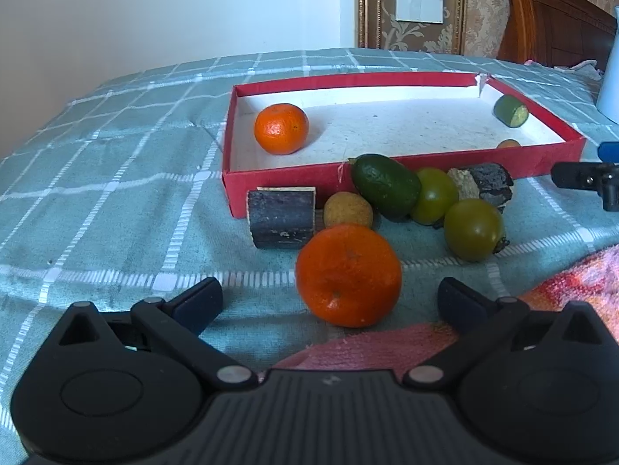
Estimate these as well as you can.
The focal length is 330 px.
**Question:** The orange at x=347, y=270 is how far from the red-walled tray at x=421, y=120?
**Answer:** It comes to 247 mm.

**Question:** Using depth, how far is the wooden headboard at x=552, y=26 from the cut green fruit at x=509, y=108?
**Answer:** roughly 1160 mm

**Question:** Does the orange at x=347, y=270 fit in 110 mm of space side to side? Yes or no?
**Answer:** yes

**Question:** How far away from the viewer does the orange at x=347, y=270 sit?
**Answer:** 122 mm from the camera.

